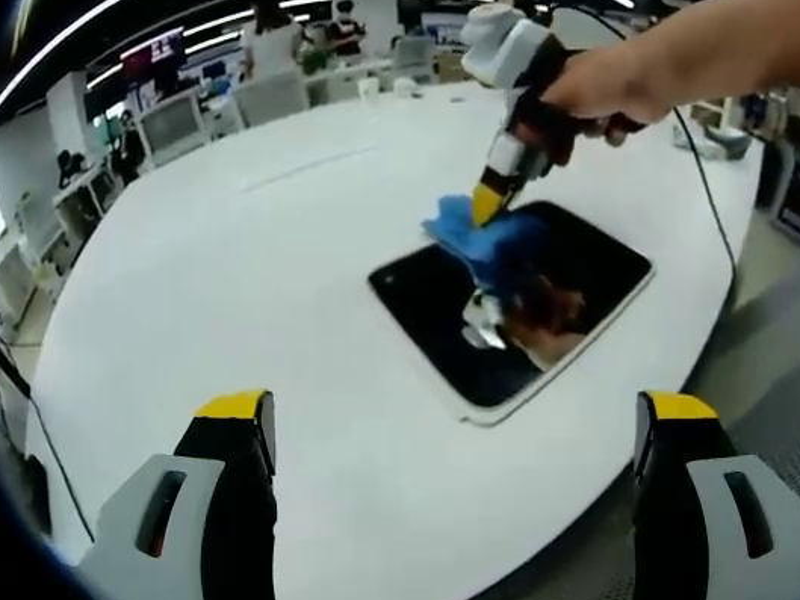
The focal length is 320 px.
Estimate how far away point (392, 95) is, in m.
1.05
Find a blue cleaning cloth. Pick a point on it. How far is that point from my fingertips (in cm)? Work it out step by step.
Where the fingertips would meet: at (438, 376), depth: about 12.4 cm
Blue cleaning cloth: at (495, 250), depth: about 28.0 cm
Forward = object depth - fingertip depth = 28.0 - 12.4 = 15.6 cm
Right of the fingertips: about 4.7 cm
Down from the fingertips: about -5.3 cm
Total distance = sqrt(forward^2 + right^2 + down^2) = sqrt(15.6^2 + 4.7^2 + (-5.3)^2) = 17.1 cm
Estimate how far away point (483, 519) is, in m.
0.12
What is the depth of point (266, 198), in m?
0.43
